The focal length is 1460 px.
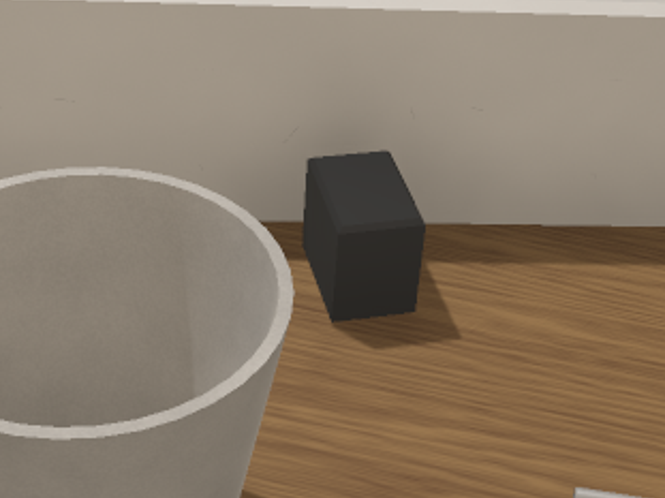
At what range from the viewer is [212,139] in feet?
1.41

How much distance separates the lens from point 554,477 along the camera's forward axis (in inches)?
14.63

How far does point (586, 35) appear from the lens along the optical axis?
1.361 feet

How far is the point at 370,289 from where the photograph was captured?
1.338 ft
